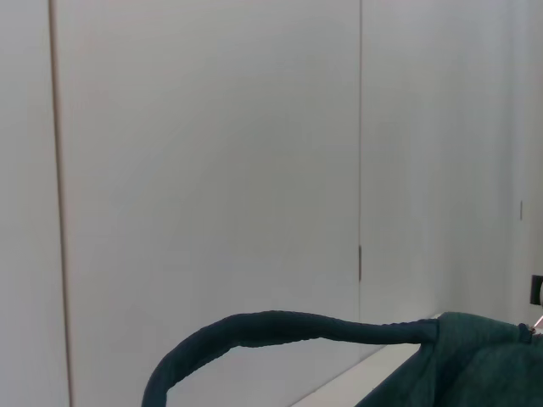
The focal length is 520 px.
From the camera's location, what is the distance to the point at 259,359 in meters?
0.49

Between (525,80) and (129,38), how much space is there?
105.3 cm

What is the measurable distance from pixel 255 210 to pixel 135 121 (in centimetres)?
14.9

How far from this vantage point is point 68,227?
1.070ft

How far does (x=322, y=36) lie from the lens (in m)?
0.53

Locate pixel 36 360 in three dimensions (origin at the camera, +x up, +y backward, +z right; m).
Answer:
(-0.094, -0.315, -0.139)

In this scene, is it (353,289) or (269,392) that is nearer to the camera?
(269,392)

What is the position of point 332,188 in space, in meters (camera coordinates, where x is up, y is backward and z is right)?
(0.019, -0.564, 0.072)

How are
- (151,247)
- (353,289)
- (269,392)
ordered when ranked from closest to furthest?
(151,247)
(269,392)
(353,289)

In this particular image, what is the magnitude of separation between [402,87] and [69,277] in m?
0.50

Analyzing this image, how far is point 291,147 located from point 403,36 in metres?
0.28

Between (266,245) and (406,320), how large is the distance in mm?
359

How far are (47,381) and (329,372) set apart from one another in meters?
0.35

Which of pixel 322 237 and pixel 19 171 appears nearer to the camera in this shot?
pixel 19 171

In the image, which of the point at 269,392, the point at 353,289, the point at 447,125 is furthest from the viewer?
the point at 447,125

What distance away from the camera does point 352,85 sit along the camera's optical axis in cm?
58.1

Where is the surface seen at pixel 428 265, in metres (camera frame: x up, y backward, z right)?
(-0.092, -0.794, 0.249)

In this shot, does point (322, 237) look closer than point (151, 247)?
No

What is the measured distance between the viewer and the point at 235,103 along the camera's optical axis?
1.431 ft

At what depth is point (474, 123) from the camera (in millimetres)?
903

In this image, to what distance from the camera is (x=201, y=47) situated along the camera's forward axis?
0.40 metres

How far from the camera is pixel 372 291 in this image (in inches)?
25.94

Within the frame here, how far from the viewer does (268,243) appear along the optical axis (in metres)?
0.48
